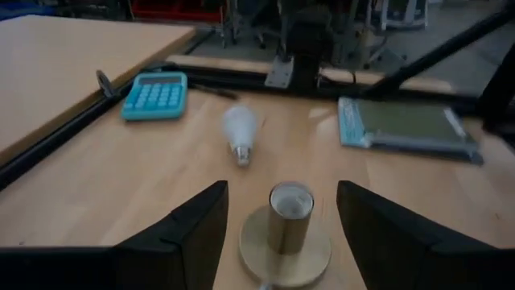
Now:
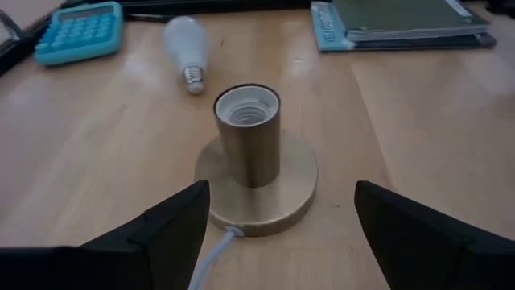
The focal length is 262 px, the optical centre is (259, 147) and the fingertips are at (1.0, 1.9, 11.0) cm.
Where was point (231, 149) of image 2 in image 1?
[273, 226]
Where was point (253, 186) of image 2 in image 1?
[282, 253]
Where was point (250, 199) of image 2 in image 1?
[279, 263]
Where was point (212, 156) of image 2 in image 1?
[256, 225]
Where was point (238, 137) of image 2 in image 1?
[282, 221]
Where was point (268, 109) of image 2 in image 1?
[304, 204]
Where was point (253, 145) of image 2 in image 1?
[291, 228]
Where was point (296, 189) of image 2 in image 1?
[313, 263]
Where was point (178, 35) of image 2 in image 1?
[234, 120]
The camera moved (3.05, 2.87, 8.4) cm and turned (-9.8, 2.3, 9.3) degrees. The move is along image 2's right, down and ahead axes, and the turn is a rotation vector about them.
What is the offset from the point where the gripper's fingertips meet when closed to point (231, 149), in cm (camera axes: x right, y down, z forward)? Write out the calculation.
Same point in image 1: (273, 226)
Lens distortion: small
With the camera's turn undone = (273, 226) rotated by (9.8, -2.3, -9.3) degrees = (271, 177)
Shift in x = 271 − 231 = 40 px
Pixels from centre = 271 − 259 = 12 px
Depth = (focal length × move right − pixels from centre × move ahead) / shift = (262 × 3.05 − 12 × 8.4) / 40 = (799.1 − 100.8) / 40 = 698.3 / 40 = 17.5 cm
Right of the camera = (x − centre x) × depth / focal length = (231 − 259) × 17.5 / 262 = -1.9 cm
Down from the camera = (y − centre y) × depth / focal length = (149 − 147) × 17.5 / 262 = 0.1 cm
From the fingertips = (right, down, depth) − fingertips = (-1.9, 0.1, 17.5) − (1.0, 1.9, 11.0) = (-2.9, -1.8, 6.5) cm
Between the fingers? no
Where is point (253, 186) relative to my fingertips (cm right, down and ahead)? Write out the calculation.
Same point in image 1: (282, 253)
Lens distortion: small
With the camera's turn undone = (282, 253) rotated by (9.8, -2.3, -9.3) degrees = (283, 200)
Shift in x = 283 − 253 = 30 px
Pixels from centre = 283 − 259 = 24 px
Depth = (focal length × move right − pixels from centre × move ahead) / shift = (262 × 3.05 − 24 × 8.4) / 30 = (799.1 − 201.6) / 30 = 597.5 / 30 = 19.9 cm
Right of the camera = (x − centre x) × depth / focal length = (253 − 259) × 19.9 / 262 = -0.5 cm
Down from the camera = (y − centre y) × depth / focal length = (186 − 147) × 19.9 / 262 = 3.0 cm
From the fingertips = (right, down, depth) − fingertips = (-0.5, 3.0, 19.9) − (1.0, 1.9, 11.0) = (-1.5, 1.1, 8.9) cm
Between the fingers? no
